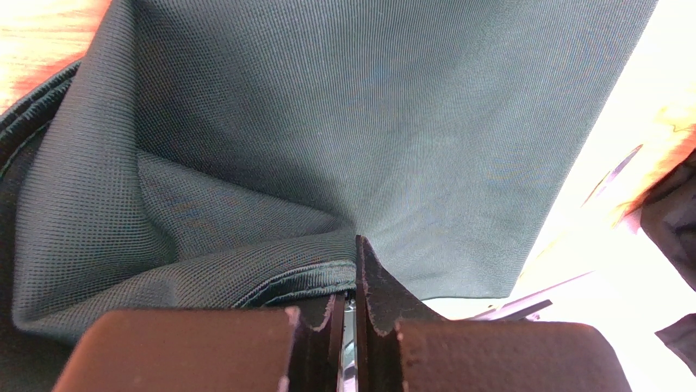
Say whether the spot at [128, 217] is located less than 6 centimeters from the camera that shot this. Write 1 for yes and 0 for no.
0
What distance separates the spot at [476, 169] from the camera (centimetres)?
~17.7 centimeters
How do the spot at [557, 194] and the spot at [218, 100] compare, which is closer to the camera?
The spot at [218, 100]
Work out how far the spot at [236, 234] is from the camera's viewpoint. In centimetres, please.
~11.3 centimeters
What distance is the spot at [451, 223] from the camera at (centimetres)?
~20.2 centimeters
How far apart, point to point, are the spot at [557, 194] and the spot at [128, 217] (centimetres)?
~22.9 centimeters
dist the spot at [218, 100] to the spot at [236, 234] (centimetres)?
~4.1 centimeters
